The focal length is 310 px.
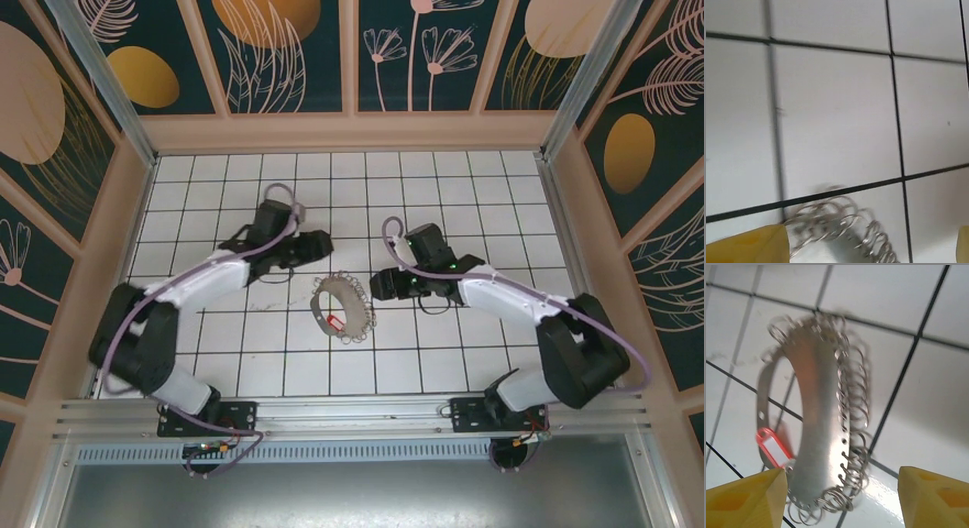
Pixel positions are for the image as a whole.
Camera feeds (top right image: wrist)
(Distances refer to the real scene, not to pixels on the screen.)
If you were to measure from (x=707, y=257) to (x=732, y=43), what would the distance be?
135 mm

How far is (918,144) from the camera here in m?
0.25

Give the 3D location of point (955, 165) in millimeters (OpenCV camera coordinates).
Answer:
(109, 32, 273)

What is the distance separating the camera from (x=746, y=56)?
0.18 m

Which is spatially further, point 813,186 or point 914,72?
point 914,72

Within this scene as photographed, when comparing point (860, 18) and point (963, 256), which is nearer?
point (963, 256)

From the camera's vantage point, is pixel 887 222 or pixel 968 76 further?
pixel 968 76

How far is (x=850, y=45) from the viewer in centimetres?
22.2

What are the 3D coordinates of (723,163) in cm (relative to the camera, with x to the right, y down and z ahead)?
(-6.2, 1.8, 17.4)

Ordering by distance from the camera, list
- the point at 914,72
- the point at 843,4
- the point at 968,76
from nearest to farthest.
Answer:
the point at 843,4 < the point at 914,72 < the point at 968,76

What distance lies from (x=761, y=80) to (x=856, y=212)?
10.9 cm

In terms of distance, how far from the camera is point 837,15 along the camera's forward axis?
218 mm

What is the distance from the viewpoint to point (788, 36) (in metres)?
0.20

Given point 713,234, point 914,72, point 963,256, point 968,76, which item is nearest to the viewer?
point 963,256

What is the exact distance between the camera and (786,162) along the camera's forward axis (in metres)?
0.19

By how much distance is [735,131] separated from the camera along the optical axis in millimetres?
179

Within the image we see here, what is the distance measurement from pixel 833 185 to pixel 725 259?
135mm

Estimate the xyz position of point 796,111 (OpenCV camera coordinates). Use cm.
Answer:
(-2.6, -1.3, 19.8)

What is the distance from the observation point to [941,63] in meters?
0.27

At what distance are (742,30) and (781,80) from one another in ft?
0.12

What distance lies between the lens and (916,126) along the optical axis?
0.822 feet

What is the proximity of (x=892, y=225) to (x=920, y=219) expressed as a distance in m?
0.03

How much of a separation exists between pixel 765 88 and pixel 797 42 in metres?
0.04
